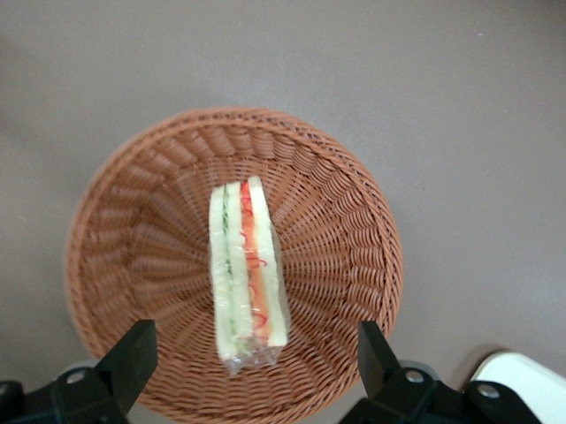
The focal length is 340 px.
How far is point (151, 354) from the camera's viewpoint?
14.4 cm

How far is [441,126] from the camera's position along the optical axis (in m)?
0.342

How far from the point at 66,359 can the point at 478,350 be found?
441mm

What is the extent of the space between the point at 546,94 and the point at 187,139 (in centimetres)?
35.3

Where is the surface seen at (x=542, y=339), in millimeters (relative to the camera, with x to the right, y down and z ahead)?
(282, 135, 375)

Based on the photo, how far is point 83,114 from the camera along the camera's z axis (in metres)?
0.329

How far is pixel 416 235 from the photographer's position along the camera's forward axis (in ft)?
1.165

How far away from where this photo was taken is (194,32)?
12.72 inches

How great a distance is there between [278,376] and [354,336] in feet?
0.285

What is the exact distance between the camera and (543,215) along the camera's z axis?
14.08 inches

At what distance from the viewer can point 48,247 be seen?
1.124ft

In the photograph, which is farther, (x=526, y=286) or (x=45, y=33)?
(x=526, y=286)

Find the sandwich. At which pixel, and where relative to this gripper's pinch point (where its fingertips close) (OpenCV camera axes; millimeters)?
(247, 265), offset (-17, -15, 98)

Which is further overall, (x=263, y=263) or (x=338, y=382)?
(x=338, y=382)

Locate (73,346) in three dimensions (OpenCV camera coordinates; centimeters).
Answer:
(-22.1, 13.6, 35.6)

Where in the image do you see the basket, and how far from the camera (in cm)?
(354, 221), 32.0 cm

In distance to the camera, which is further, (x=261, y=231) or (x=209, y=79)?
(x=209, y=79)

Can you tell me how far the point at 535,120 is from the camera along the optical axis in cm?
34.5

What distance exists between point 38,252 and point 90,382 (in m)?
0.307
